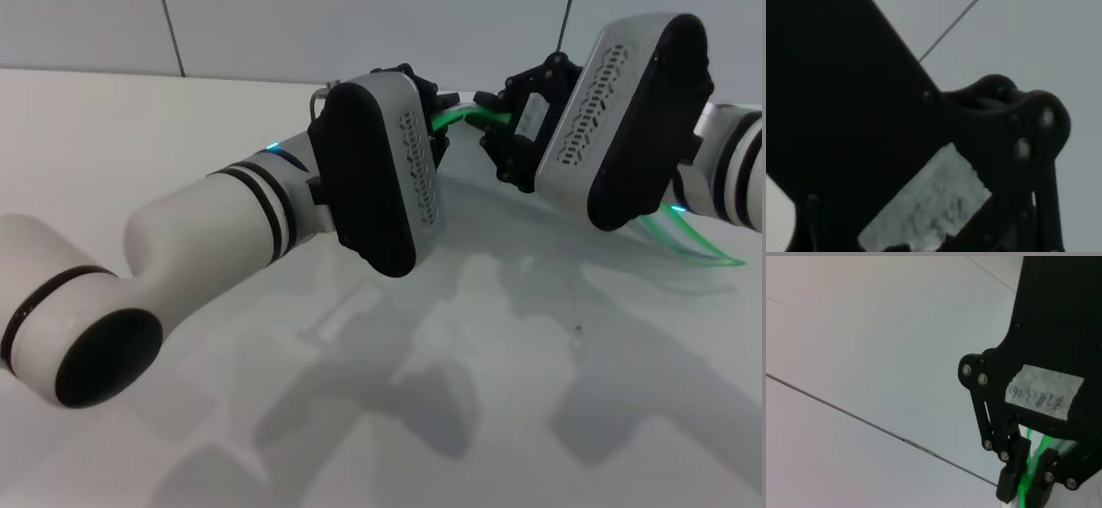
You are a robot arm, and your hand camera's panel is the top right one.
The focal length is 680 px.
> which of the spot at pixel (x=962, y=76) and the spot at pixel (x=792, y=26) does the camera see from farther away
The spot at pixel (x=962, y=76)
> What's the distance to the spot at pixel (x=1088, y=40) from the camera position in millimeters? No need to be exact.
About 435mm
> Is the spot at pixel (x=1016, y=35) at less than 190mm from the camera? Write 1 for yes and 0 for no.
0
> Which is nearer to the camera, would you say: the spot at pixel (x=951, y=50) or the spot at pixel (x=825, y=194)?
The spot at pixel (x=825, y=194)
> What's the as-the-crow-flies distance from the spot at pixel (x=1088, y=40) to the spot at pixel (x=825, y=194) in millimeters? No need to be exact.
About 338mm
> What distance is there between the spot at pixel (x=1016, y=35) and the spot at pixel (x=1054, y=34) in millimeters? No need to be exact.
About 29mm
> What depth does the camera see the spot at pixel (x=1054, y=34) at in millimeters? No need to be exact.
About 451mm
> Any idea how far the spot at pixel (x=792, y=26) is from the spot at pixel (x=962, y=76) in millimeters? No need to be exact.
About 379mm
